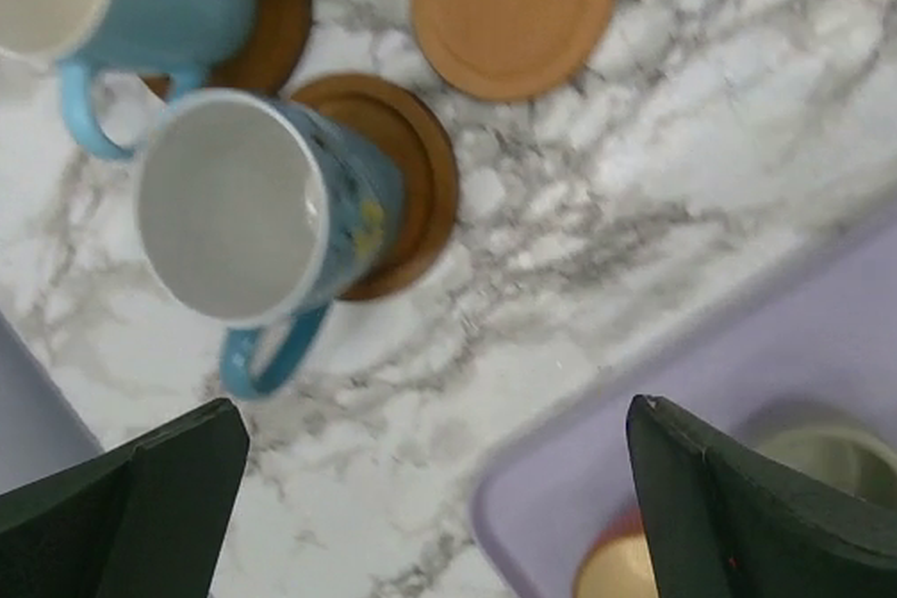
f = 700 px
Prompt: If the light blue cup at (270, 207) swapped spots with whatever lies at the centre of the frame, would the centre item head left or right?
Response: Left

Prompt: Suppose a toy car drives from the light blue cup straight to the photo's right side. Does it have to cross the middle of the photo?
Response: Yes

